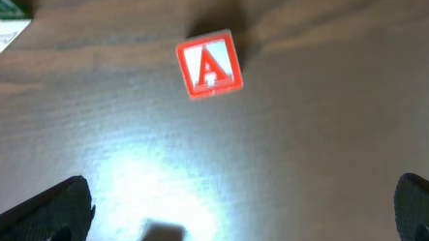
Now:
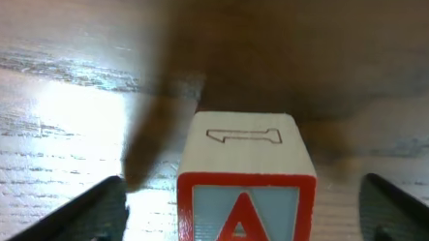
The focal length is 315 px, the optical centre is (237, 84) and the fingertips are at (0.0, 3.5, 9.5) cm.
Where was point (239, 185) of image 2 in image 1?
[200, 44]
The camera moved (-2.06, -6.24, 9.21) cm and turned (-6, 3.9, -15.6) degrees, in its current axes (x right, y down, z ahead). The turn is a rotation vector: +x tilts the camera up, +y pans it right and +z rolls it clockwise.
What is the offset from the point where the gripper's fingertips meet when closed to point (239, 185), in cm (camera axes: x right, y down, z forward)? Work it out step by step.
Match in image 1: (200, 44)
Lens distortion: small
Without the rotation = (200, 44) rotated by (6, -3.9, 15.6) degrees = (194, -2)
Shift in y = -2 - 185 = -187 px
Pixels from centre = -2 - 84 = -86 px
Depth = (focal length * move down - pixels from centre * move ahead) / shift = (315 * (-6.24) - (-86) * 9.21) / (-187) = (-1965.6 - (-792.06)) / (-187) = -1173.54 / (-187) = 6.3 cm
Right of the camera = (x - centre x) * depth / focal length = (239 - 237) * 6.3 / 315 = 0.0 cm
Down from the camera = (y - centre y) * depth / focal length = (185 - 84) * 6.3 / 315 = 2.0 cm
Offset = (right, down, depth) - fingertips = (0.0, 2.0, 6.3) - (0.0, 3.5, 9.5) = (0.0, -1.5, -3.2) cm
Is that point where the fingertips would close? no
